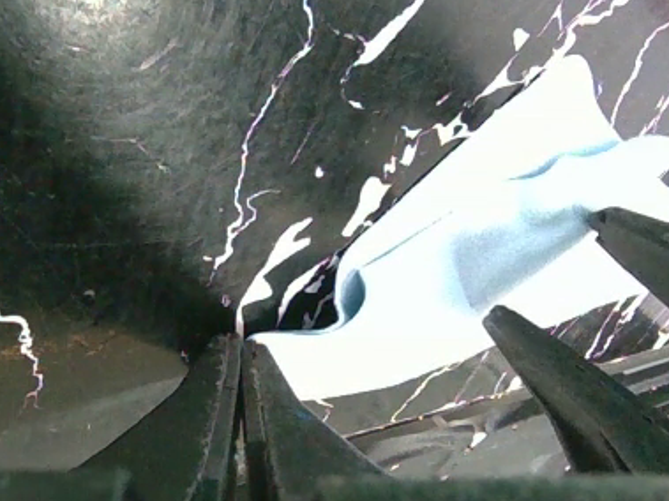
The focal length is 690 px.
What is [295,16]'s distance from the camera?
0.10 meters

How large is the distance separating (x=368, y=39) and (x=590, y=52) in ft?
0.20

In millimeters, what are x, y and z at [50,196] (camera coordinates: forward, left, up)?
(99, 42, 8)

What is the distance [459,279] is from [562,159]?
36mm

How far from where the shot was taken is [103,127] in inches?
3.82

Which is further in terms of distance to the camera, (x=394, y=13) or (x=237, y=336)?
(x=237, y=336)

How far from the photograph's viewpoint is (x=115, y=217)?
10.9 centimetres

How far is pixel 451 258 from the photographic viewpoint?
16.8cm

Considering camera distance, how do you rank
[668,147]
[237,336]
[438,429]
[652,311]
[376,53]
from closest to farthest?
[376,53] → [237,336] → [668,147] → [438,429] → [652,311]

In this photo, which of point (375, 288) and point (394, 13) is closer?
point (394, 13)

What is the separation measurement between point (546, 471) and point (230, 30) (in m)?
0.34

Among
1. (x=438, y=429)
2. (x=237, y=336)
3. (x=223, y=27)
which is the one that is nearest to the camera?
(x=223, y=27)

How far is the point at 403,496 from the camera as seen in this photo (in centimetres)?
3.3

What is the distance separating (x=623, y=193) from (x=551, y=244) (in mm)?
22

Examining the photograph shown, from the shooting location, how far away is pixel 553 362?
15.0 cm

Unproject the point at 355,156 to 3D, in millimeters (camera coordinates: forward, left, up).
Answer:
(132, -4, 18)

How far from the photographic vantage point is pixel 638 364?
32.9 centimetres

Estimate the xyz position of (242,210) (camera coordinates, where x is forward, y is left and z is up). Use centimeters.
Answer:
(12.4, 1.7, 0.7)

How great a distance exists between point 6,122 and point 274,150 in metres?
0.05

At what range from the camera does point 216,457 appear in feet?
0.27

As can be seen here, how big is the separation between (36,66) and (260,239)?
57 mm

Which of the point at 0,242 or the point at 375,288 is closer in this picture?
the point at 0,242

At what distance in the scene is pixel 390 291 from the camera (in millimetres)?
160
